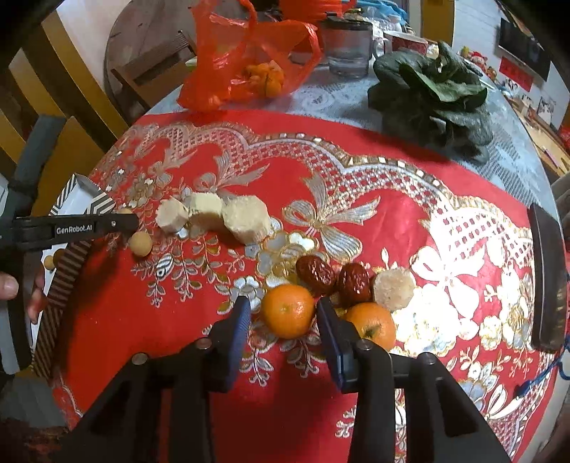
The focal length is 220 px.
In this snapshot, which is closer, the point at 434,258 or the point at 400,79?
the point at 434,258

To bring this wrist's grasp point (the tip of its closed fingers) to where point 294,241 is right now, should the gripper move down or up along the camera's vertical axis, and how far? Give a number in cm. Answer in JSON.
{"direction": "up", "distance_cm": 3.9}

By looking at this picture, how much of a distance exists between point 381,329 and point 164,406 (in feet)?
0.553

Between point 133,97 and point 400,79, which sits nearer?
point 400,79

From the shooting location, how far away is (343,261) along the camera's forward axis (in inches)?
5.79

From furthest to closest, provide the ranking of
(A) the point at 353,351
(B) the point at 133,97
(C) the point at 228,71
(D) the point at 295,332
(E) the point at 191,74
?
(B) the point at 133,97
(E) the point at 191,74
(C) the point at 228,71
(D) the point at 295,332
(A) the point at 353,351

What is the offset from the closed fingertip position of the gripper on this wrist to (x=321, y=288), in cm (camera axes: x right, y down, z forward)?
(2.4, -1.0, 0.2)

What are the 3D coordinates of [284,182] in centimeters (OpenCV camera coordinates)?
(0.3, -5.5, 18.7)

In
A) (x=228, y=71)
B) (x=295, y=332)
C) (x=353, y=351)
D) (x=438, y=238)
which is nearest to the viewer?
(x=353, y=351)

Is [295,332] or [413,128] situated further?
[413,128]

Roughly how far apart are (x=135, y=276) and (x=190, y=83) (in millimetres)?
286

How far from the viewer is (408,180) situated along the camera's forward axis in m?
0.165

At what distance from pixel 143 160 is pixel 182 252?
199 mm

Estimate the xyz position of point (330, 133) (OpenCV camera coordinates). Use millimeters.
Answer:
(52, -119, 207)

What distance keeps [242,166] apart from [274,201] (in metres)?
0.059

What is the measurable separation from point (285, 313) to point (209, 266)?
0.080m

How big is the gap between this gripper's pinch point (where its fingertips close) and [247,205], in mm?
77

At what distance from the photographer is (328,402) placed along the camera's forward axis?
10.9cm

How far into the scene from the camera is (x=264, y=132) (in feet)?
0.740

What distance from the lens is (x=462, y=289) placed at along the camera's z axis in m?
0.118

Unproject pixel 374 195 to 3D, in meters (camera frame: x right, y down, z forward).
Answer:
(0.077, -0.041, 0.165)

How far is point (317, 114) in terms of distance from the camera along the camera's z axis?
237 mm

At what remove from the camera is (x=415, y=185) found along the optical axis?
162 millimetres

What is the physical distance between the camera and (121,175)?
26.6 centimetres

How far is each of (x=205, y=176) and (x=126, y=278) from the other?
0.134 meters

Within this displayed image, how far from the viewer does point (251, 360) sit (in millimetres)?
129

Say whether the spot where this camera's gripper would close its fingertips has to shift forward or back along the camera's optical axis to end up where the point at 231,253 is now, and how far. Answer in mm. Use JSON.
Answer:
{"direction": "forward", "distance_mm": 37}
